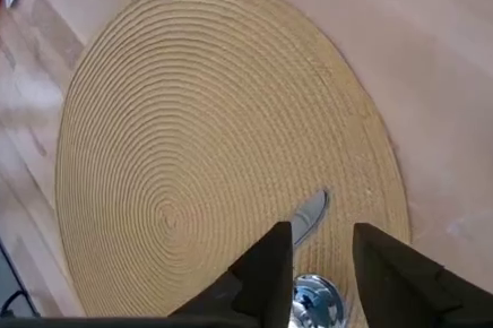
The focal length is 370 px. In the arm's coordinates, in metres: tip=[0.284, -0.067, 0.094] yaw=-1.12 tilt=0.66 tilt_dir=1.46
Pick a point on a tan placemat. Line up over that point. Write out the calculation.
Tan placemat: at (222, 121)
Spot straight below the gripper: (417, 209)
Error right in the image ≈ -0.132 m
Error up in the image ≈ 0.054 m
Image right, in the arm's axes = (cos(yaw), sin(yaw)) = (cos(-1.12), sin(-1.12)) = (0.436, -0.900)
Image up, in the arm's axes = (-sin(yaw), cos(yaw)) = (0.900, 0.436)
Move = error right * image right + error up * image up = -0.132 * (0.436, -0.900) + 0.054 * (0.900, 0.436) = (-0.009, 0.142) m
Goal = tip + move = (0.284, -0.067) + (-0.009, 0.142) = (0.275, 0.075) m
Distance to move = sqrt((-0.009)^2 + 0.142^2) = 0.142 m
Already lined up (within 0.02 m)? 0.142 >= 0.02, so no
